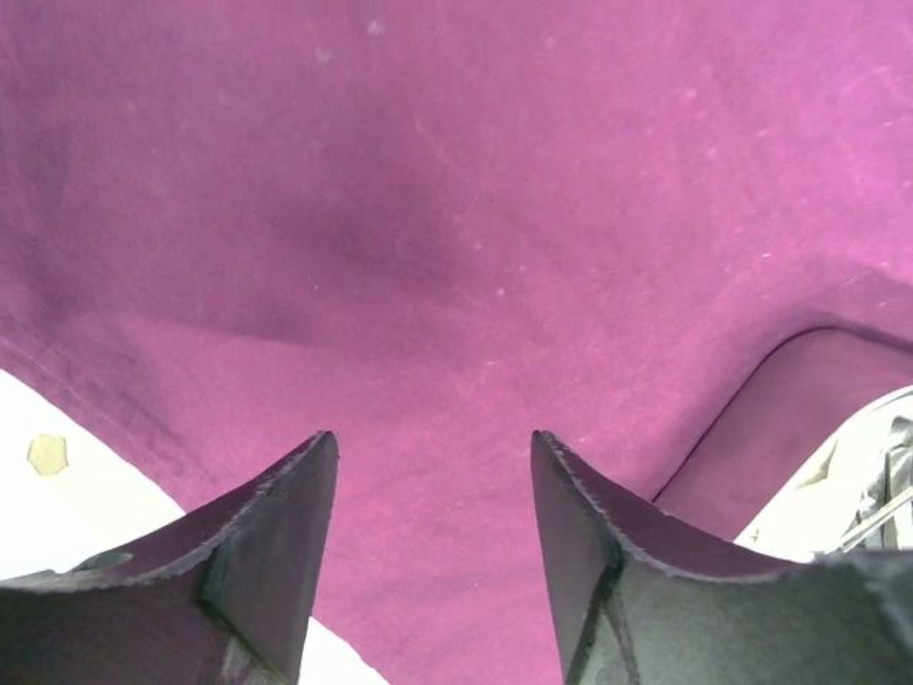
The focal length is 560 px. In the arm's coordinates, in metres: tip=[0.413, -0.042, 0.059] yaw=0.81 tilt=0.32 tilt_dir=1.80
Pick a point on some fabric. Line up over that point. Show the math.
Fabric: at (432, 231)
Going straight down, the gripper lands at: (416, 351)
Offset right in the picture: about 0.007 m
Offset up in the picture: about 0.041 m
Picture right, in the arm's axes = (cos(yaw), sin(yaw)) = (cos(0.81), sin(0.81)) = (0.689, 0.724)
Picture up, in the arm's axes = (-sin(yaw), cos(yaw)) = (-0.724, 0.689)
Move = offset right * picture right + offset up * picture up = 0.007 * (0.689, 0.724) + 0.041 * (-0.724, 0.689) = (-0.025, 0.033) m
New position = tip + move = (0.413, -0.042) + (-0.025, 0.033) = (0.388, -0.009) m
Distance to move = sqrt((-0.025)^2 + 0.033^2) = 0.041 m
Already lined up (within 0.02 m)? 0.041 >= 0.02, so no
